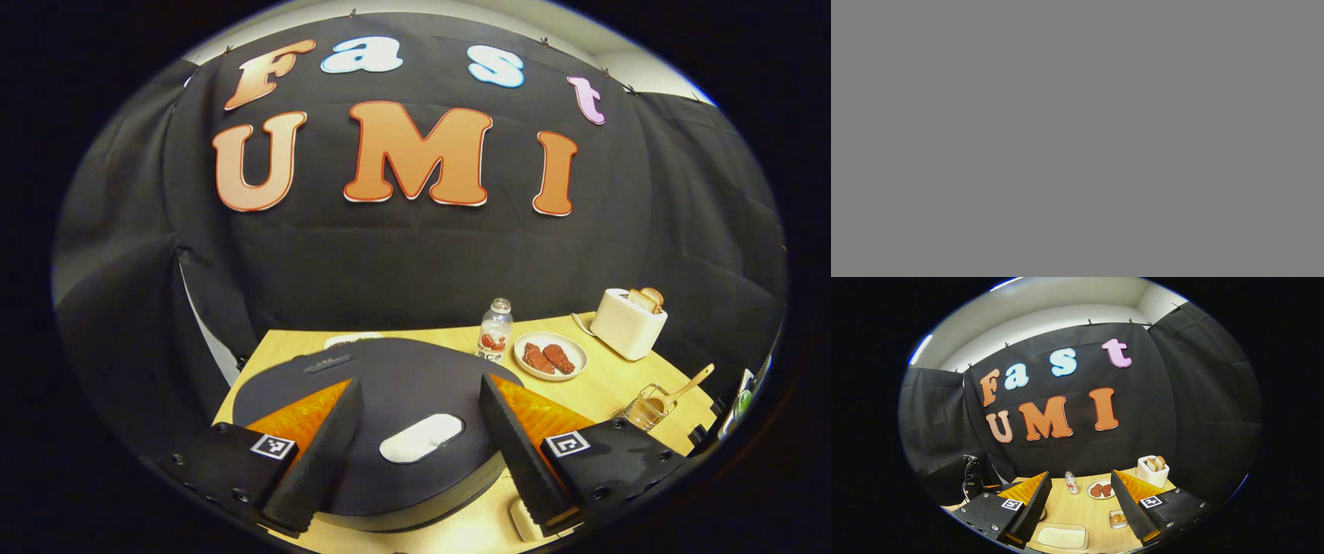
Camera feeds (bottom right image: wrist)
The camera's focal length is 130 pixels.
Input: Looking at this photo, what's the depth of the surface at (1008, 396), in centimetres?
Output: Depth: 85.2 centimetres.
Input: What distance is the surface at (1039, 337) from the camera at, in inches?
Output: I'd estimate 30.5 inches.
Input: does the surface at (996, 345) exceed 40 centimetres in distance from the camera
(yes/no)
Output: yes
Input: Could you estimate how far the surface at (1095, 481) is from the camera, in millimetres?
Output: The surface at (1095, 481) sits about 701 millimetres away.
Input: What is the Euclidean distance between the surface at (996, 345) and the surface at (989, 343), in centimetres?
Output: About 18.1 centimetres.
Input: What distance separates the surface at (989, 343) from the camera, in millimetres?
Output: Depth: 827 millimetres.
